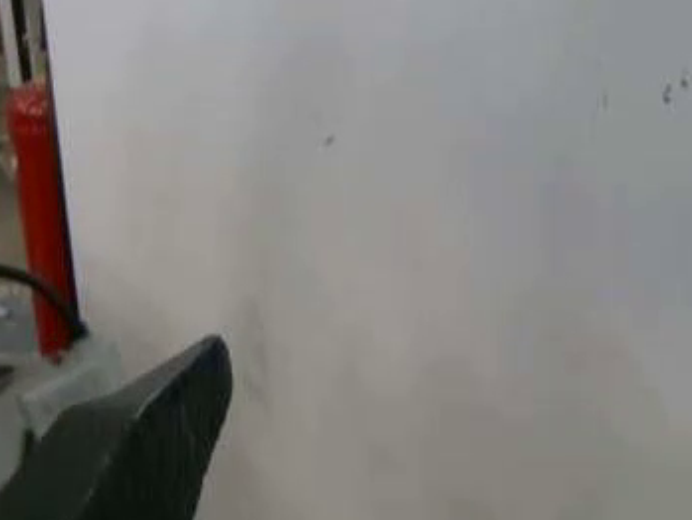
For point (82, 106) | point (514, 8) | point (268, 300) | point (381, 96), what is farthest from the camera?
point (82, 106)

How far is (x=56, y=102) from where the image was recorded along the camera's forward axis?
93.5 cm

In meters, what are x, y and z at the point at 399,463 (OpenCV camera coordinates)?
(0.046, 0.132, 0.549)

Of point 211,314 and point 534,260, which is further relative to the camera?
point 211,314

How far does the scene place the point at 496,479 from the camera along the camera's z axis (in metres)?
0.473

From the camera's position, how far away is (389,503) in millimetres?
565

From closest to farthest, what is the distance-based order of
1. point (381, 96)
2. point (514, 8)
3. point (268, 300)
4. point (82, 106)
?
point (514, 8)
point (381, 96)
point (268, 300)
point (82, 106)

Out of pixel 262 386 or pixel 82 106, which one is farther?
pixel 82 106

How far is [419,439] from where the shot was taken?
527 mm

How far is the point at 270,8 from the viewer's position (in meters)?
0.593

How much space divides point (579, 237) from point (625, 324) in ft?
0.166

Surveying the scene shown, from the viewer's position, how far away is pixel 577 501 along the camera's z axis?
422 mm

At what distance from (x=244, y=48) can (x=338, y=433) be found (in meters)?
0.281

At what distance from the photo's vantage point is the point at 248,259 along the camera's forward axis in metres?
0.670

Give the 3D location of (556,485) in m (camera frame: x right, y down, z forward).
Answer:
(0.149, 0.119, 0.434)

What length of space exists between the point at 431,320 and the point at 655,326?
179 mm

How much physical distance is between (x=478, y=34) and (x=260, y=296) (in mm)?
319

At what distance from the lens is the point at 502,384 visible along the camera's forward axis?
45.8 centimetres

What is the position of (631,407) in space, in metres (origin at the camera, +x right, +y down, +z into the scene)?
(0.181, 0.070, 0.386)

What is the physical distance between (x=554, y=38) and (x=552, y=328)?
14.0cm

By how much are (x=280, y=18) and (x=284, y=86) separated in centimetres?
4.2

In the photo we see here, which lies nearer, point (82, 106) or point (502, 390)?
point (502, 390)

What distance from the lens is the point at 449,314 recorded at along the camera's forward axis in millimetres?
487
